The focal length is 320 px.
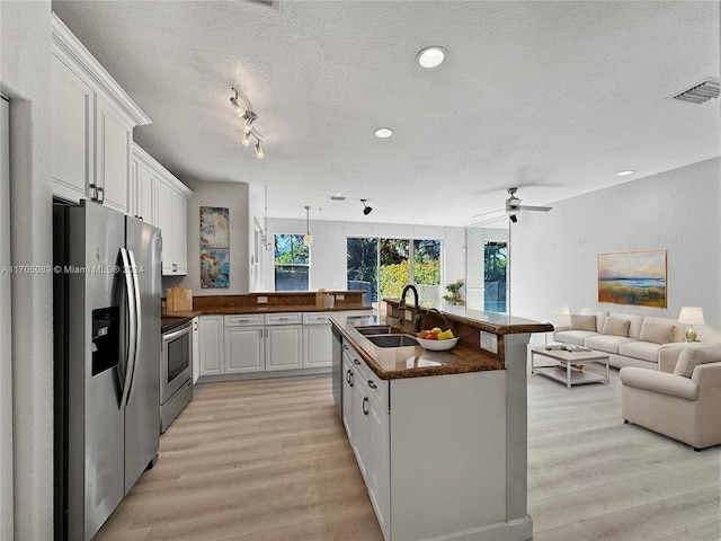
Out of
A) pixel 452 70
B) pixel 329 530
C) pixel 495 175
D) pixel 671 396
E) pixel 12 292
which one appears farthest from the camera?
pixel 495 175

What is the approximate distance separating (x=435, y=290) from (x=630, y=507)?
7078 millimetres

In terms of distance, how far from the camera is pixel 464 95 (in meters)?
2.37

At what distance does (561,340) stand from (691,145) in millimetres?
3188

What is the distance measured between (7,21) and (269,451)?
9.17 ft

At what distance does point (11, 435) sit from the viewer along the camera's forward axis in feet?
4.41

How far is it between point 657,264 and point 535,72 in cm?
410

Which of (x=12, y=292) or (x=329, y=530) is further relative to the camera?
(x=329, y=530)

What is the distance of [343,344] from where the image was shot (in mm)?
2740

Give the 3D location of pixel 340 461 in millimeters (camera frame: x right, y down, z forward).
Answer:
(-146, 1410, 2385)

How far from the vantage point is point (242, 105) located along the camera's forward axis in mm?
2439

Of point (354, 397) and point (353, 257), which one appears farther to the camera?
point (353, 257)

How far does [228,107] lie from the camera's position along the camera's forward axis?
8.31 feet

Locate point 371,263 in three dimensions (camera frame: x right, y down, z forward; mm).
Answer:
(282, -193, 8500)

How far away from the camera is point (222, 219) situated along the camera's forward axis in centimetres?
464

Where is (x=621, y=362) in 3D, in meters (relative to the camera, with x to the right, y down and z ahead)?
(3.59, 1.26, 4.45)

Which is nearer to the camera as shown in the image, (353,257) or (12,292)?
(12,292)

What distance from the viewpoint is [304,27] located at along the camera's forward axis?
5.62 feet

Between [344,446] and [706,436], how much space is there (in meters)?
2.84

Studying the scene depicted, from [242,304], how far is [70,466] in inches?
127

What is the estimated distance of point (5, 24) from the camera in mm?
1246

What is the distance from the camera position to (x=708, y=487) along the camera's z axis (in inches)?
81.7

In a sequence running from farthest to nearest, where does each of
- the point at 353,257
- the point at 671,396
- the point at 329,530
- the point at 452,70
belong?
the point at 353,257
the point at 671,396
the point at 452,70
the point at 329,530
